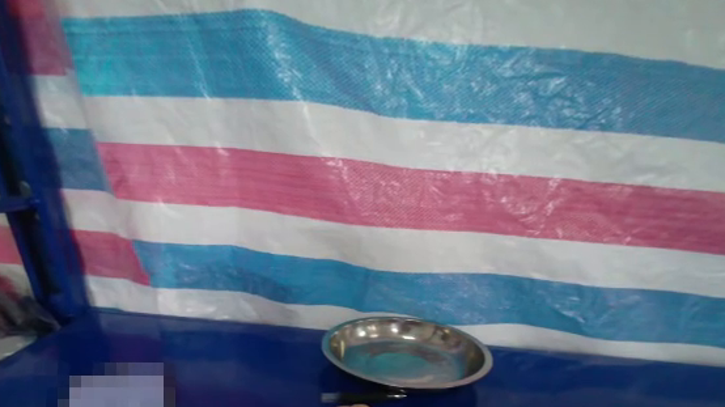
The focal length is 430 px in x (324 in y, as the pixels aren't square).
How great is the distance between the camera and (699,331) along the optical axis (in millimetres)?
460

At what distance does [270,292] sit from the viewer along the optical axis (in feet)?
1.503

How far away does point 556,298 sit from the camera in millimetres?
447

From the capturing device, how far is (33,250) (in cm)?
43.5

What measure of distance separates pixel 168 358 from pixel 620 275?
0.520m

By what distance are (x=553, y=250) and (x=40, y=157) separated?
0.511 metres

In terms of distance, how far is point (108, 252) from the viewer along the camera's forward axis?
17.91 inches

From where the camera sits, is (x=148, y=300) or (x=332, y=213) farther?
(x=148, y=300)

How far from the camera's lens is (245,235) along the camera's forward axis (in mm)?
464

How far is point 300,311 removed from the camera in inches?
17.80

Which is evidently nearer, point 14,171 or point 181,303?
point 14,171

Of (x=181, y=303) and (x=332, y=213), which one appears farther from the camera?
(x=181, y=303)

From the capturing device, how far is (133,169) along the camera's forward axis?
45.8 centimetres

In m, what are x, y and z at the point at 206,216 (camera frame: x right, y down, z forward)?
(-0.168, 0.017, 0.460)

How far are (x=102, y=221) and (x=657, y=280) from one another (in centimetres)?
58.3

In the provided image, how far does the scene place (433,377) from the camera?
0.342 m

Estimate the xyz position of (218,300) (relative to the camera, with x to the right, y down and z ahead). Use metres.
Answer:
(-0.173, 0.148, 0.481)

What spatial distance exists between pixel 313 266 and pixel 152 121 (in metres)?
0.244

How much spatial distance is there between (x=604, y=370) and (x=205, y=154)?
0.554 meters

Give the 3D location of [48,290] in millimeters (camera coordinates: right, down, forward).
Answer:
(-359, 123, 444)

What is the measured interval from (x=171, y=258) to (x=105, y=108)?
20.4cm
